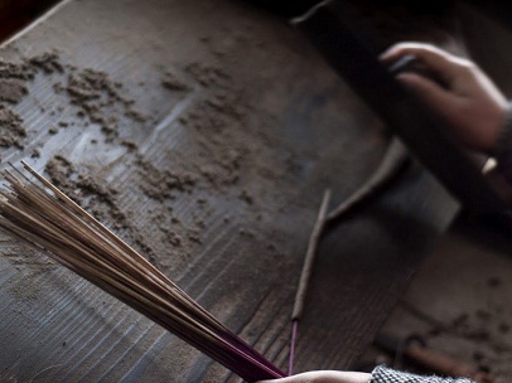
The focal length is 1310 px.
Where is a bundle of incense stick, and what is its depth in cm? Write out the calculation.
Location: (117, 268)
Edges: (4, 175), (279, 377)
Span in pixels = sqrt((279 - 4)^2 + (377 - 175)^2) = 341 px
Actual span: about 27.0 cm
Depth = focal length * actual span / span in pixels = 1310 * 27.0 / 341 = 103.7 cm
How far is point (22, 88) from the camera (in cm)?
118.5
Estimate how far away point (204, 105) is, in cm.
128.1
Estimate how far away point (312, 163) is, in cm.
128.6
